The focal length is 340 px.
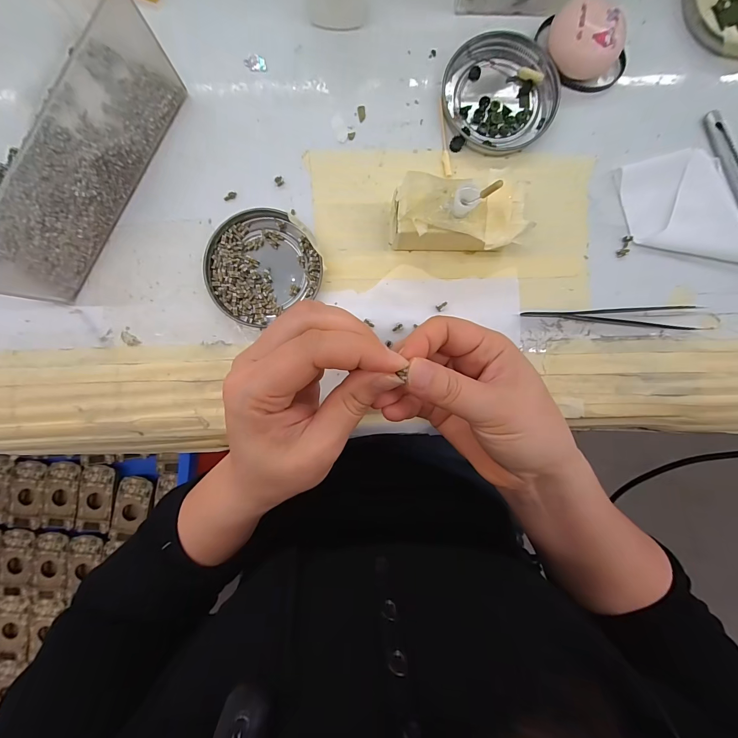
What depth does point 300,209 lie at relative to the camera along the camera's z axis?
24.3cm

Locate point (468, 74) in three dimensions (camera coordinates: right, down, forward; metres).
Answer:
(0.070, -0.209, 0.241)

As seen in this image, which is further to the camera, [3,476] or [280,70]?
[3,476]

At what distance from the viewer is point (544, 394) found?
18.8 centimetres

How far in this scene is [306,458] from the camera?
0.165m

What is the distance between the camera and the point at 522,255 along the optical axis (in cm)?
24.2

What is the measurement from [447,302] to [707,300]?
7.45 inches

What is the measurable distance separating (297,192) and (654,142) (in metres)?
0.257

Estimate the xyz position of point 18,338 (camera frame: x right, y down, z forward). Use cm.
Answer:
(-25.2, -2.2, 24.4)

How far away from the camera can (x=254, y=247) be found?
0.241 meters

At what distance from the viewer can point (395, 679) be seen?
0.157 metres

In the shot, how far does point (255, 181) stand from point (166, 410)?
174mm

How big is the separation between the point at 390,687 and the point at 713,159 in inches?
15.08

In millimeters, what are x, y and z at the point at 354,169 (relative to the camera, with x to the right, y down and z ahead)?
(-11, -142, 243)

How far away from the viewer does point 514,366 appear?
0.614 feet

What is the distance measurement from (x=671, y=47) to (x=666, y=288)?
17.6 centimetres

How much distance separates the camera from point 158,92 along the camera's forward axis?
229 mm

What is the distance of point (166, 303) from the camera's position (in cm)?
24.4

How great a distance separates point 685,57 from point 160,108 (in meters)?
0.373

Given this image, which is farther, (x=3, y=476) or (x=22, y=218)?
(x=3, y=476)
